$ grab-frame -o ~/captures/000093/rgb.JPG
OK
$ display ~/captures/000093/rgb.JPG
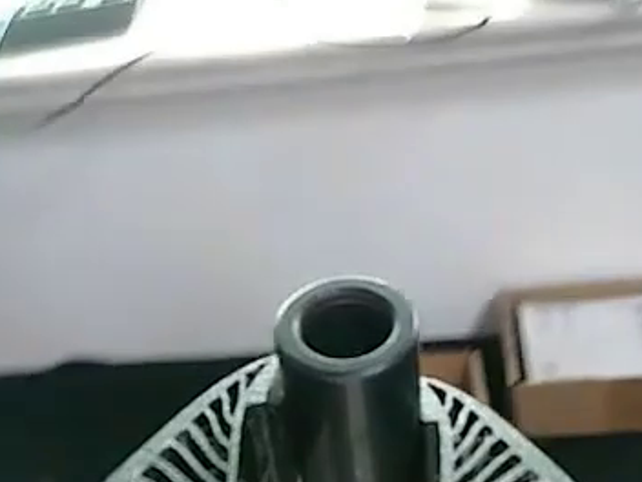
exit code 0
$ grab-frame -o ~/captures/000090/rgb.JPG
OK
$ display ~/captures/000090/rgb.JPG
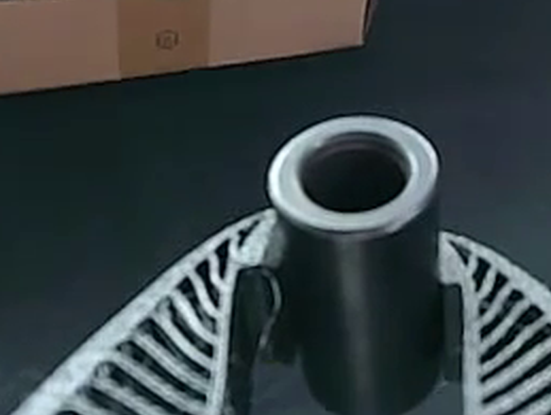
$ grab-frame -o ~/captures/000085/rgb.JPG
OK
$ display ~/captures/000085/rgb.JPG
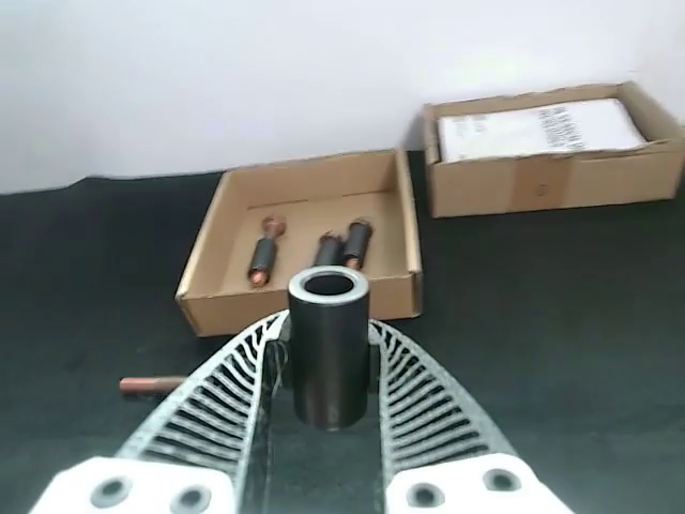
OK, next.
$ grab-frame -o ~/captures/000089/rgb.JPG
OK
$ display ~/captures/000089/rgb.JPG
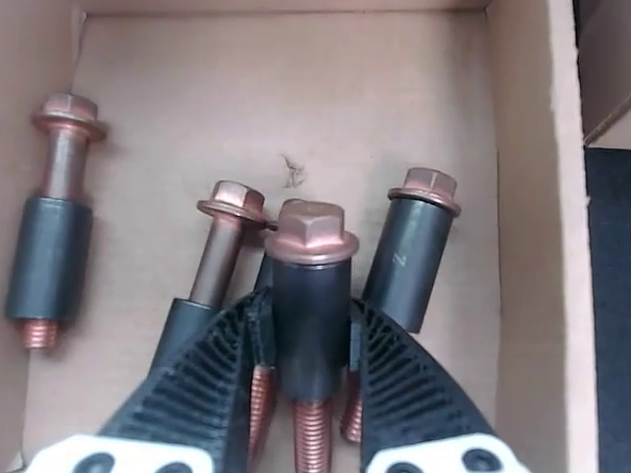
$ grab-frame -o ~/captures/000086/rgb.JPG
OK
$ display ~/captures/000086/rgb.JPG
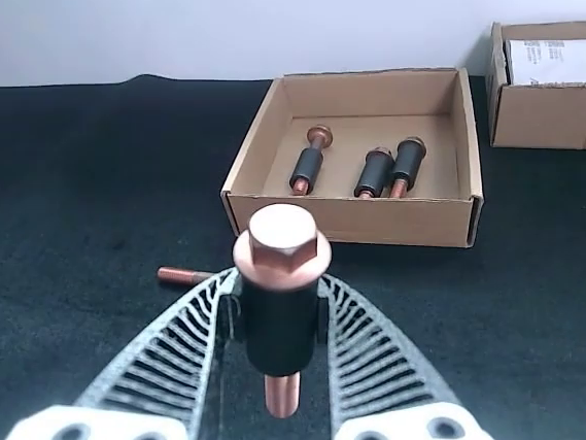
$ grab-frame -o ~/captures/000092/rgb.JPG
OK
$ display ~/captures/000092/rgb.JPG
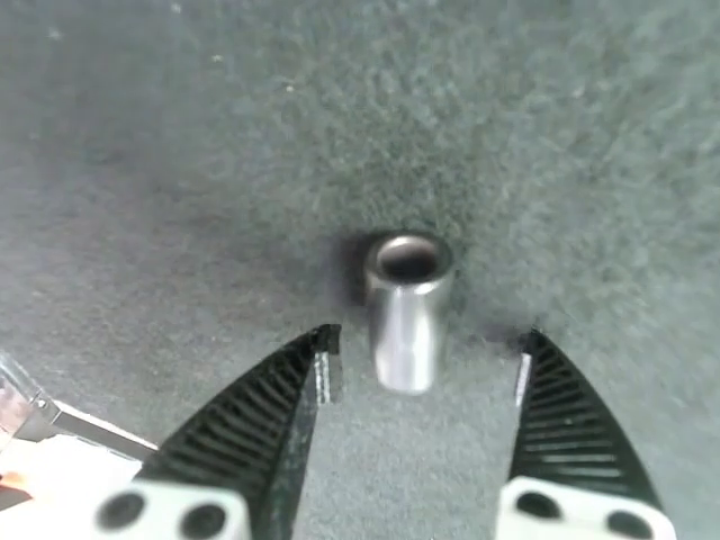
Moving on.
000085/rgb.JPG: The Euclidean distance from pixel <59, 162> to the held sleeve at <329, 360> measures 50.6cm.
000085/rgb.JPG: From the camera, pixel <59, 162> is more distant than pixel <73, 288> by 11.2cm.
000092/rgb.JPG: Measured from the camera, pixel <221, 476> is 8.5cm away.
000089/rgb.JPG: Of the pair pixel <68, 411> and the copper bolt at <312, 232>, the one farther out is pixel <68, 411>.
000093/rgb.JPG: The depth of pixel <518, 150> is 57.1cm.
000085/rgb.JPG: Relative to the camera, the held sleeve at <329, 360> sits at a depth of 11.5cm.
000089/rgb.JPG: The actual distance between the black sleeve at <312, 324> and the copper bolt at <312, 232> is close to 2.3cm.
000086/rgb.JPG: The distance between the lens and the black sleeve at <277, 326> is 11.7cm.
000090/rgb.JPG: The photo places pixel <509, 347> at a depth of 10.6cm.
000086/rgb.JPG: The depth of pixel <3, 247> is 35.1cm.
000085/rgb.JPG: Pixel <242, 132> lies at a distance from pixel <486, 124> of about 23.1cm.
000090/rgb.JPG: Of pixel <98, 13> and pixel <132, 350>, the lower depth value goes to pixel <132, 350>.
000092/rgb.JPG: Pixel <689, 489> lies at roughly 16.3cm from the camera.
